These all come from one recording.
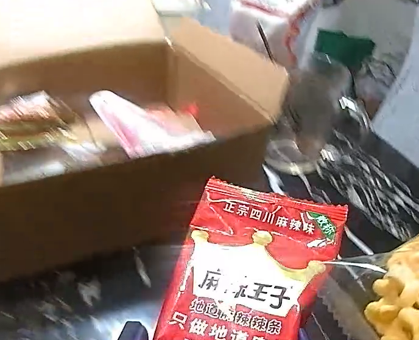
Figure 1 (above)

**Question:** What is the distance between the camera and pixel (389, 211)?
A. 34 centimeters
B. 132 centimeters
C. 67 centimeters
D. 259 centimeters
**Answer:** A

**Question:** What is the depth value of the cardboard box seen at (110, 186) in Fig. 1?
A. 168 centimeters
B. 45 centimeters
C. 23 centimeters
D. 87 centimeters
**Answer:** C

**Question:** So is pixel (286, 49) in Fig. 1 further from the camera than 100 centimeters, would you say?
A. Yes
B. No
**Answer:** B

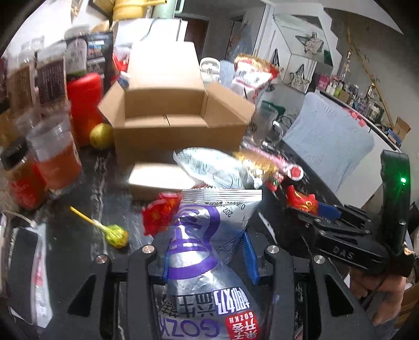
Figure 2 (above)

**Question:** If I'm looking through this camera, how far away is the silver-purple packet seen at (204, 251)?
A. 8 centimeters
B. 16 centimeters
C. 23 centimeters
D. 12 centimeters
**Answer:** A

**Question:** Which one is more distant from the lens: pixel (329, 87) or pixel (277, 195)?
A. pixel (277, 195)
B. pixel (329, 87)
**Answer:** B

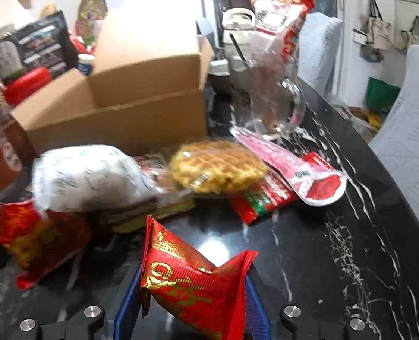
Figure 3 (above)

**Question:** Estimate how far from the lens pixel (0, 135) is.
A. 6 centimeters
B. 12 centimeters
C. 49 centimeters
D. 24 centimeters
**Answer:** D

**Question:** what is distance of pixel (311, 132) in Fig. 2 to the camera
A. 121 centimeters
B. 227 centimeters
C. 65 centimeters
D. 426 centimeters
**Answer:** C

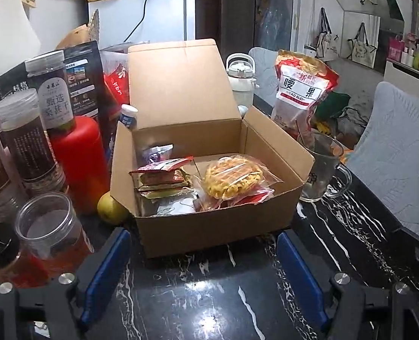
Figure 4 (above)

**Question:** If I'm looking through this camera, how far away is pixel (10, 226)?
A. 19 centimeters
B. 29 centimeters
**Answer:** A

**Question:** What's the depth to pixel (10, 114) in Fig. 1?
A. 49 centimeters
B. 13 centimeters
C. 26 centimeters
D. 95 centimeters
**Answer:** C

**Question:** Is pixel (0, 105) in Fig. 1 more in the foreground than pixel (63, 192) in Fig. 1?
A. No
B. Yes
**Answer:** A

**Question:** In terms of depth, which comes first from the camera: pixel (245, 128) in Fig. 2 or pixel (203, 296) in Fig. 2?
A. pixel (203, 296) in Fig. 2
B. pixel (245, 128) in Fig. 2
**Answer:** A

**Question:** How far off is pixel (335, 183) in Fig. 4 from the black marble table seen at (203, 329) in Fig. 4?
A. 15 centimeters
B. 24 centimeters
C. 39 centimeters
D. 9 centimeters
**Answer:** C

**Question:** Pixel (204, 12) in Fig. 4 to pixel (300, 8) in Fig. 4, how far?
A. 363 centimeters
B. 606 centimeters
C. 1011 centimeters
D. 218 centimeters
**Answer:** D

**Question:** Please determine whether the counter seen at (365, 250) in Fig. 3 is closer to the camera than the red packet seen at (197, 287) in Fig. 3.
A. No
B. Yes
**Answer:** A

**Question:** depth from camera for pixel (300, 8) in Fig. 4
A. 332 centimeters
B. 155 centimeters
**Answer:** B

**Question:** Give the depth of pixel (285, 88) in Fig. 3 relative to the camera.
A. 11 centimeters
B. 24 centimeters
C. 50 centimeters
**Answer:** B

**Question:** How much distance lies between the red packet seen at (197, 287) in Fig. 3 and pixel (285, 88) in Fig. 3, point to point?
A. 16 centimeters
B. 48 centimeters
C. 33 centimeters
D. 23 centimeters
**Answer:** D

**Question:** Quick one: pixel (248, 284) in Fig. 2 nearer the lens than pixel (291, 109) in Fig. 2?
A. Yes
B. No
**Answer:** A

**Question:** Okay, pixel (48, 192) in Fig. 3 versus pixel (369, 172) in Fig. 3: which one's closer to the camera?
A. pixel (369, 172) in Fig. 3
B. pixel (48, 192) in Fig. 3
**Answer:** B

